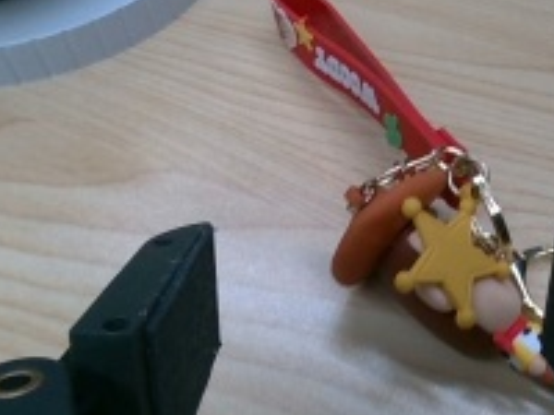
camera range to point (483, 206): 0.140 m
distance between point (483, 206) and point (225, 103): 0.098 m
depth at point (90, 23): 0.212 m
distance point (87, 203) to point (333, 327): 0.083 m
